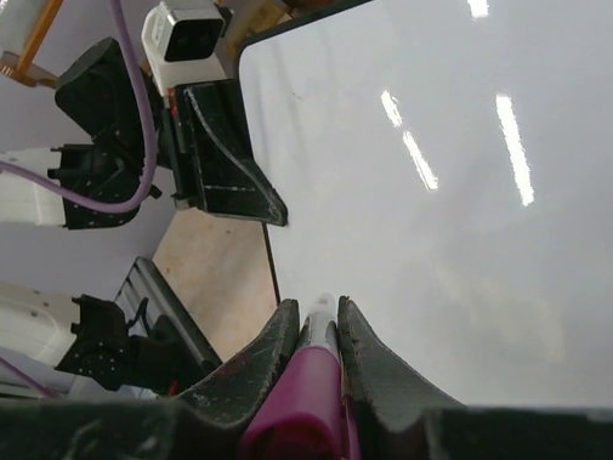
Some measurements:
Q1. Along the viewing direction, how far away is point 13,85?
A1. 71.7 cm

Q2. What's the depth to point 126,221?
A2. 45.5 cm

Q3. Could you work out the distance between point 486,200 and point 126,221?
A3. 35.2 cm

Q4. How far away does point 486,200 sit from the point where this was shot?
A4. 20.3 cm

